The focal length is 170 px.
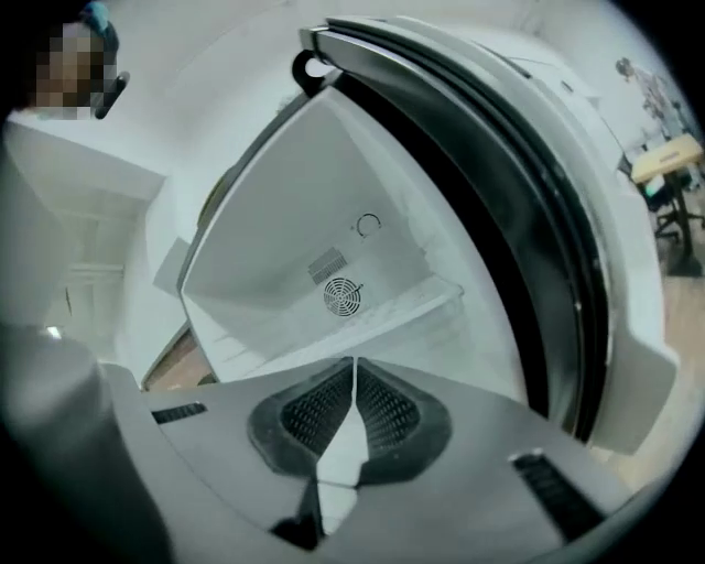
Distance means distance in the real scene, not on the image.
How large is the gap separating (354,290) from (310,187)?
0.197 m

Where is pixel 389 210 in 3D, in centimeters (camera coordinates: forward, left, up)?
(27.6, -6.4, 11.5)

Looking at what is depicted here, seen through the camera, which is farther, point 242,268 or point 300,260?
point 300,260

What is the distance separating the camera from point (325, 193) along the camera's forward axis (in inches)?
8.09

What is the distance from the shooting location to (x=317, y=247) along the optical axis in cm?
33.5

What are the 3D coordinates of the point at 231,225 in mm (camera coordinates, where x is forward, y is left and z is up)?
(167, 143, 61)

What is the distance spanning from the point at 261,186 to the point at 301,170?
0.143 feet

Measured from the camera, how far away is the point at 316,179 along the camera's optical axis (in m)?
0.172

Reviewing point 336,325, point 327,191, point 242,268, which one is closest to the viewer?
point 327,191

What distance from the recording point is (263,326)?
32.6 centimetres

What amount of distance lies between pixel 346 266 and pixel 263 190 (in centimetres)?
20.0

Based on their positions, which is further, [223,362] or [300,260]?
[300,260]

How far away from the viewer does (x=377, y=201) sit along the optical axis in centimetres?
27.2

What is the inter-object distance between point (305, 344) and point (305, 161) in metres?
0.364

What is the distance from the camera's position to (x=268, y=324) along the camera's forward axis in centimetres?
33.8

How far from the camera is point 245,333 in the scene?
0.929 ft

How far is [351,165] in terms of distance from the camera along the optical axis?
16.7 centimetres

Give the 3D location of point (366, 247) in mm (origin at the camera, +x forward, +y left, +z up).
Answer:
(302, -25, 54)

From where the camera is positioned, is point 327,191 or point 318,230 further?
point 318,230

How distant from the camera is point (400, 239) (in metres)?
0.280

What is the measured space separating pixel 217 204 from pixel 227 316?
8.62 inches

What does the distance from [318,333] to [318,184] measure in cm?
30.2

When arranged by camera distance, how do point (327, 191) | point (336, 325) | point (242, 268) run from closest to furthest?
1. point (327, 191)
2. point (242, 268)
3. point (336, 325)
